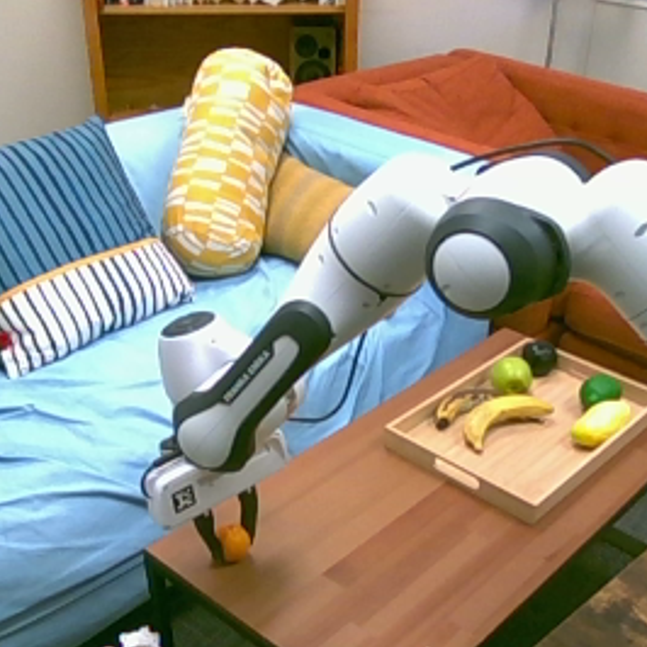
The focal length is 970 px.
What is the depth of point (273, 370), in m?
0.981
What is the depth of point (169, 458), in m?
1.189
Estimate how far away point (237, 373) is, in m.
0.998
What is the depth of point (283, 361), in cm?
97.2
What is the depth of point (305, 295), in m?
0.949
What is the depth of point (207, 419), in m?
1.032
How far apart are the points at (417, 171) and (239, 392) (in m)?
0.292
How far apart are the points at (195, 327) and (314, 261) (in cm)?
21.8
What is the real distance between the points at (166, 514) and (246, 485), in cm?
12.1
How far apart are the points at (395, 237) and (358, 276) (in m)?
0.059
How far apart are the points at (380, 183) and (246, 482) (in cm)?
50.4
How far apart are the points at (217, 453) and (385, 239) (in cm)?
30.5
